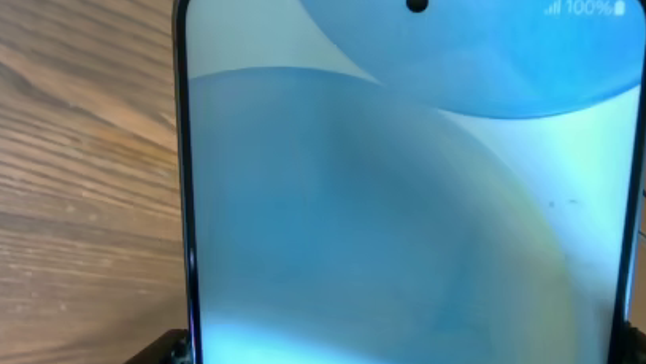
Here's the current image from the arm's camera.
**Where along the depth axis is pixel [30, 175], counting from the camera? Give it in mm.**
239 mm.

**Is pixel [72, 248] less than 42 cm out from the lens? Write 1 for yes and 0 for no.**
1

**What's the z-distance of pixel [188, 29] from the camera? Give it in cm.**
8.3 cm.

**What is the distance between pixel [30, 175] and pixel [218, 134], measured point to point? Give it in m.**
0.188 m.

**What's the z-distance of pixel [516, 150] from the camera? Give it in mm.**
80 mm.

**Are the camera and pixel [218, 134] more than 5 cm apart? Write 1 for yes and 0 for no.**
1

